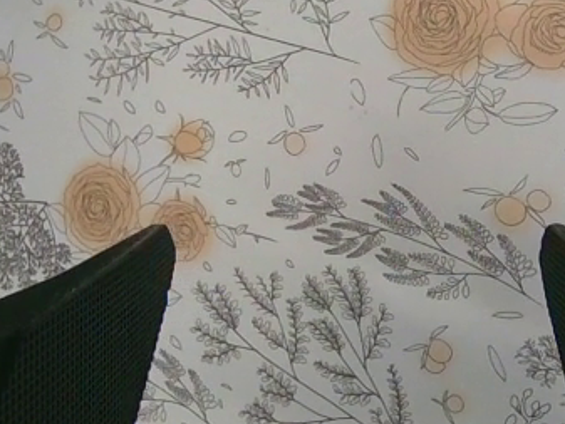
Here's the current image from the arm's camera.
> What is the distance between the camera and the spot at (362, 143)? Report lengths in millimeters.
About 256 millimeters from the camera.
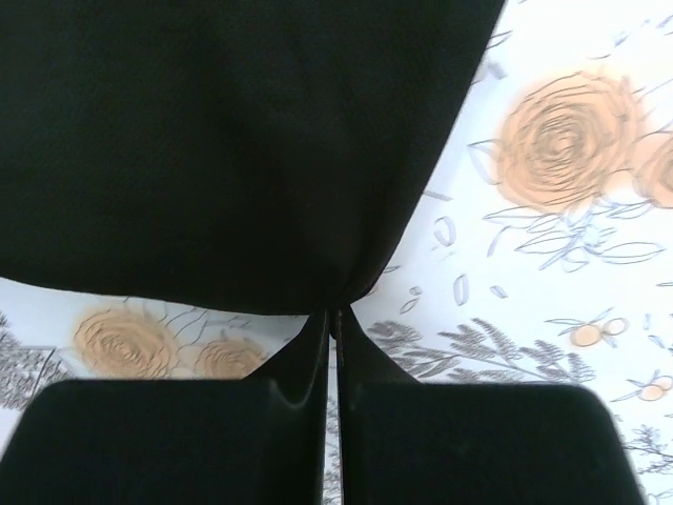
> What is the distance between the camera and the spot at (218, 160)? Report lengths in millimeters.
About 122 millimeters from the camera.
